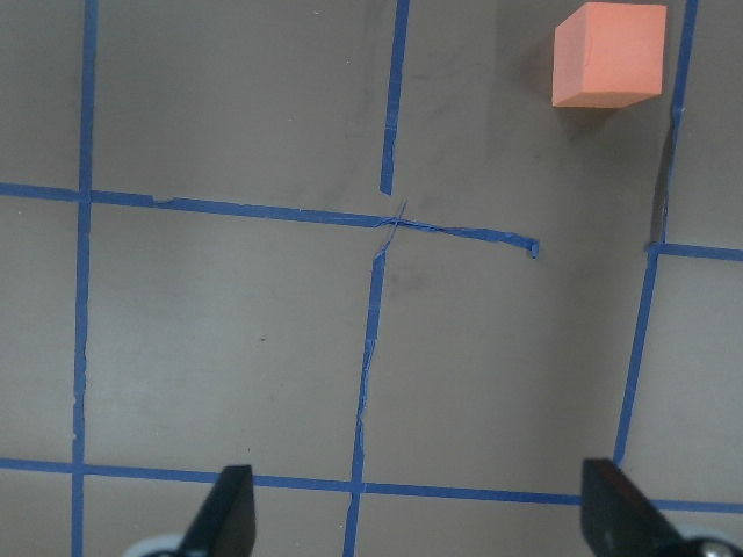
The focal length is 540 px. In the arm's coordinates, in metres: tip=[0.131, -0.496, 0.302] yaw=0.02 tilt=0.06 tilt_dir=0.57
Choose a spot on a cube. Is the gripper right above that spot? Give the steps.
Cube: at (607, 43)
Going straight down, the gripper lands at: (371, 316)
Error right in the picture: about 0.170 m
Error up in the picture: about 0.203 m
Picture right, in the arm's axes = (cos(yaw), sin(yaw)) = (cos(0.02), sin(0.02)) = (1.000, 0.020)
Picture up, in the arm's axes = (-sin(yaw), cos(yaw)) = (-0.020, 1.000)
Move = error right * picture right + error up * picture up = 0.170 * (1.000, 0.020) + 0.203 * (-0.020, 1.000) = (0.166, 0.206) m
Goal = tip + move = (0.131, -0.496) + (0.166, 0.206) = (0.297, -0.290) m
Distance to move = sqrt(0.166^2 + 0.206^2) = 0.265 m
Lined up (within 0.02 m)? 0.265 >= 0.02, so no
